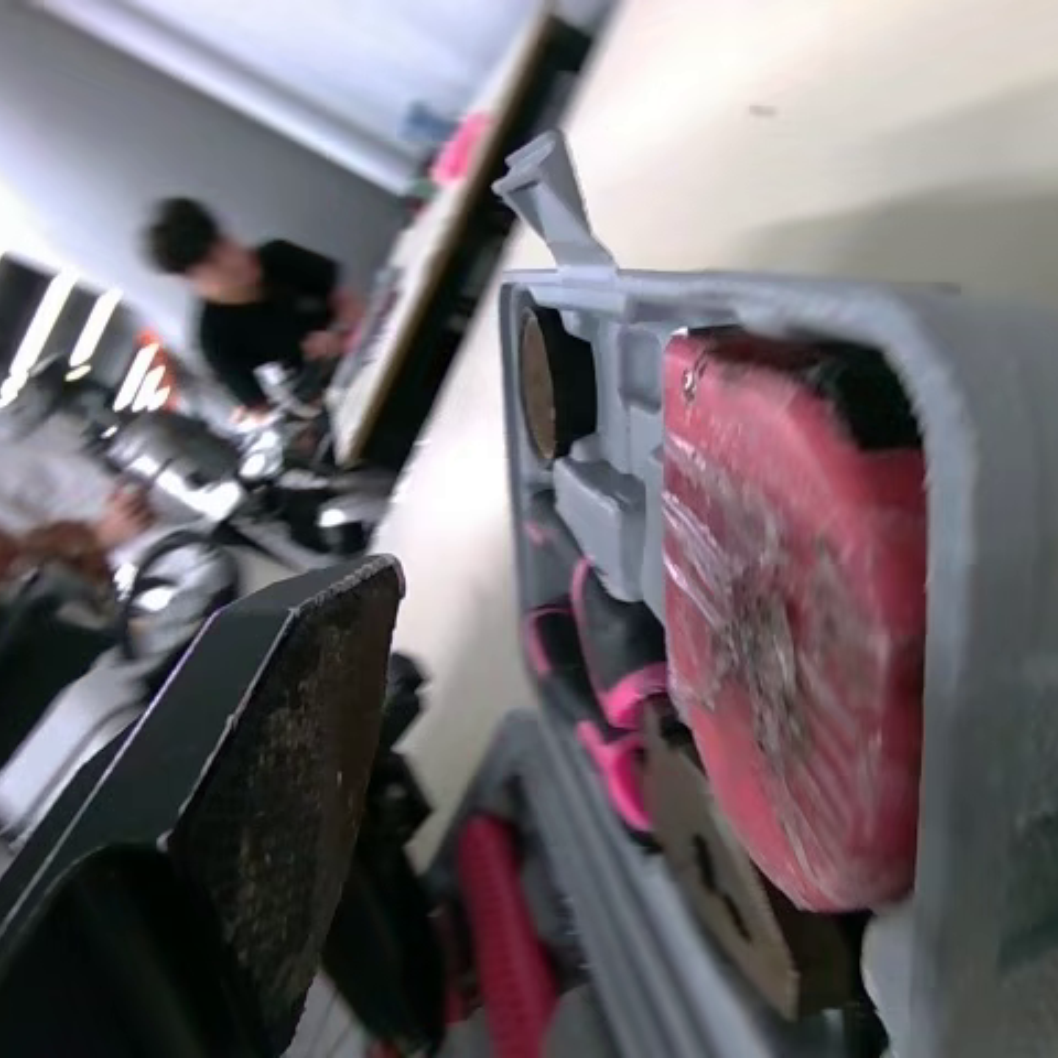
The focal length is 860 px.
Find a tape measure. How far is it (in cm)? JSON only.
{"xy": [785, 618], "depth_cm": 7.7}
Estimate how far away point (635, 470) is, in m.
0.16
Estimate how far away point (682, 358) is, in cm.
9.9
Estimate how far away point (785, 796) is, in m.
0.08
